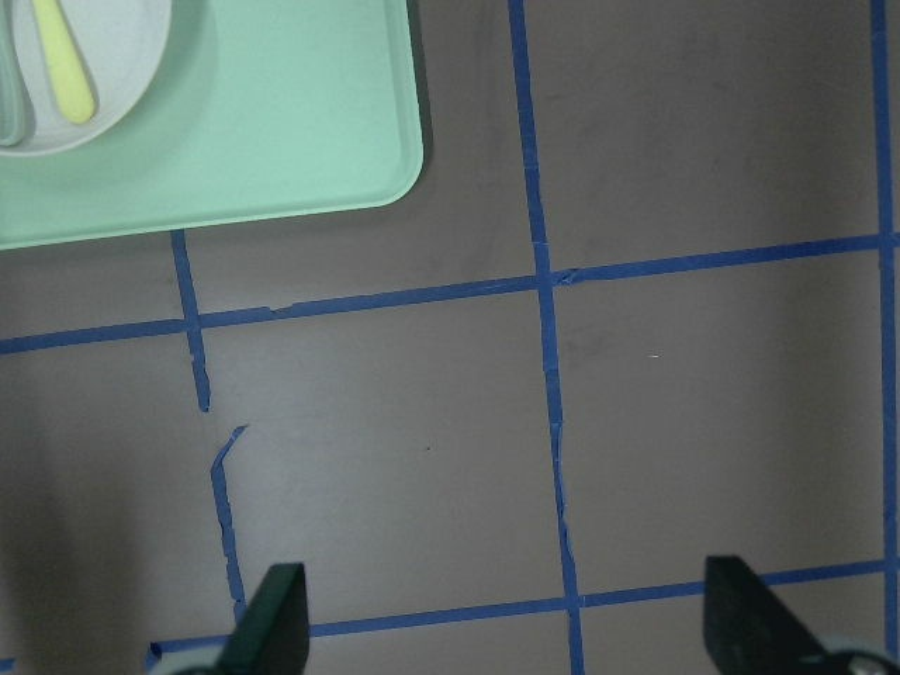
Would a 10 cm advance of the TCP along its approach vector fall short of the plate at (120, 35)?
Yep
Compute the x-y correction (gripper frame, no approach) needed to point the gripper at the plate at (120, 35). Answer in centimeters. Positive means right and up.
[-22.9, 22.5]
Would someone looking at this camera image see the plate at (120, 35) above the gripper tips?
Yep
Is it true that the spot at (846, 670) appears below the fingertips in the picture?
Yep
